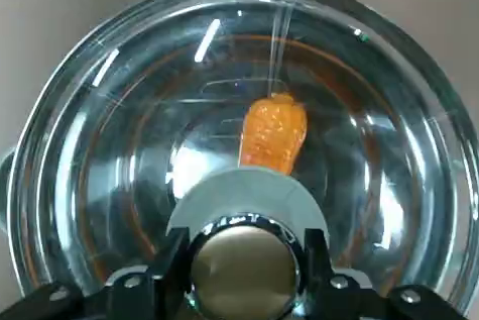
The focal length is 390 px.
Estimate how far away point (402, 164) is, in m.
0.244
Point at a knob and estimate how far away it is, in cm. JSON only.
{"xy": [243, 270], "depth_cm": 13.6}
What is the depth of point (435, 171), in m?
0.228
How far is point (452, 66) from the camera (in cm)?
36.6
